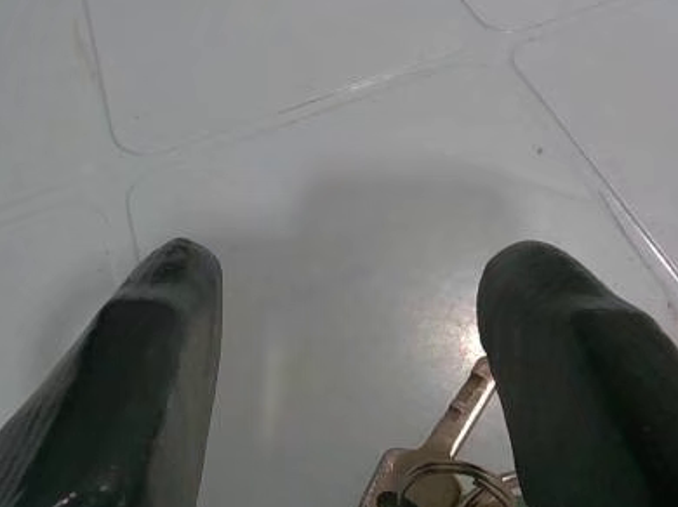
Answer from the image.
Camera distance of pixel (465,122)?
roughly 0.177 m
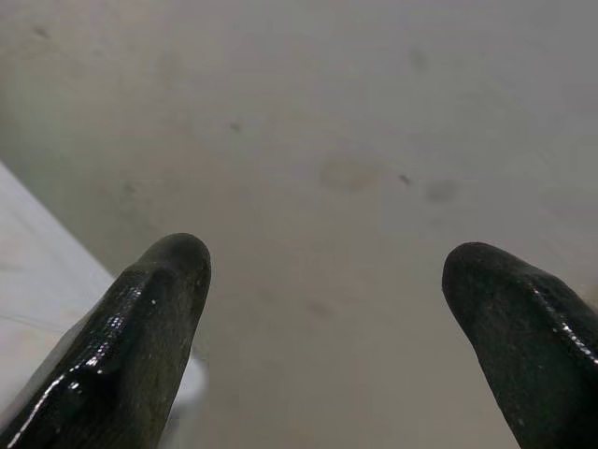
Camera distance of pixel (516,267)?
roughly 0.080 m
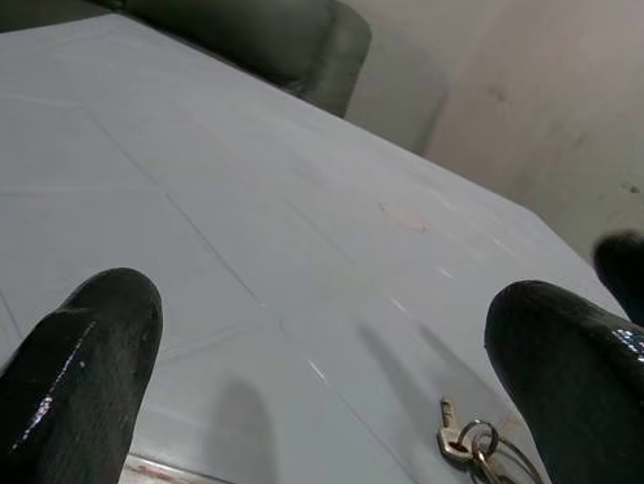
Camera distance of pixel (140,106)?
roughly 0.419 m
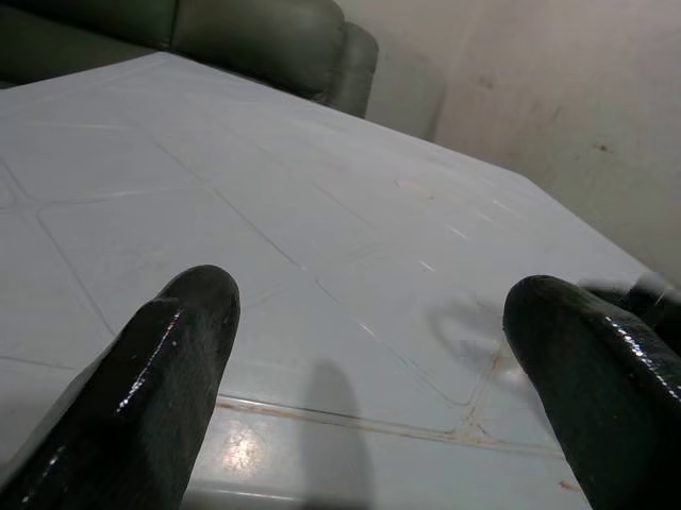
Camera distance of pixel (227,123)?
roughly 0.469 m
